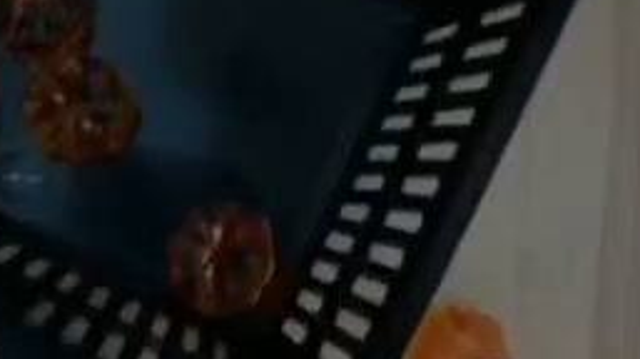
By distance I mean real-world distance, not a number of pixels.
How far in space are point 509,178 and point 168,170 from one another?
78mm

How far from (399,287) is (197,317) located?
0.177 ft

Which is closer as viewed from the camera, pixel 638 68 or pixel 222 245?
pixel 222 245

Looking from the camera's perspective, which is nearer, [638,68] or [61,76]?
[61,76]

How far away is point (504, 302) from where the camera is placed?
19.0 centimetres

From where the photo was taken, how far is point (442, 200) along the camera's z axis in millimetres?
138

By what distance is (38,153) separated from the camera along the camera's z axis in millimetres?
172

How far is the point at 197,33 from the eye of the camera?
18.1cm

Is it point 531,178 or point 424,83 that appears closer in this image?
point 424,83

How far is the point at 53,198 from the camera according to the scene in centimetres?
17.3

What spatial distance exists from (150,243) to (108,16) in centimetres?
5.0

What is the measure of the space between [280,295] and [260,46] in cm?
5.5

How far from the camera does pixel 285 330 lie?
0.564ft

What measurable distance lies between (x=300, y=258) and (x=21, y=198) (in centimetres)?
6.2

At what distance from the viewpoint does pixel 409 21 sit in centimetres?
18.8

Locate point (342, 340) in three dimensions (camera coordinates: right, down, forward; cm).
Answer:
(0.4, 2.9, 14.3)

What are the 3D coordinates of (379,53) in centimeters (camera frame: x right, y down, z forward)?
(1.3, -2.8, 18.7)

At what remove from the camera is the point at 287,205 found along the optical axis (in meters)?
0.18

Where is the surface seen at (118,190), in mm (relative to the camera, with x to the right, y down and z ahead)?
(-44, 3, 175)

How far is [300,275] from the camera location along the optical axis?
178 millimetres
